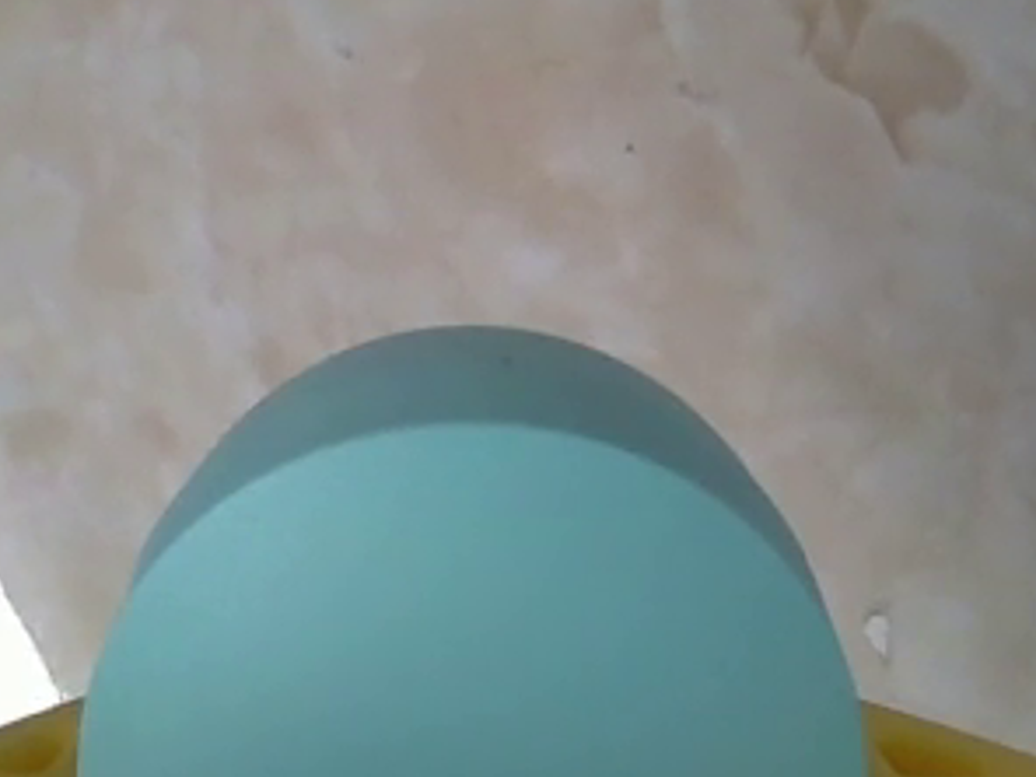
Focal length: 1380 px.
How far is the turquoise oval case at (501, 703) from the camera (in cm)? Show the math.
Actual size ≈ 3.7 cm
Opposite edges: (89, 703), (855, 703)
Apparent size = 855 − 89 = 766 px
Depth = focal length × actual size ÷ apparent size = 1380 × 3.7 ÷ 766 = 6.7 cm
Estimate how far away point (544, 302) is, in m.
0.314
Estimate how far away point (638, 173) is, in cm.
32.0
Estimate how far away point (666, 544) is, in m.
0.064
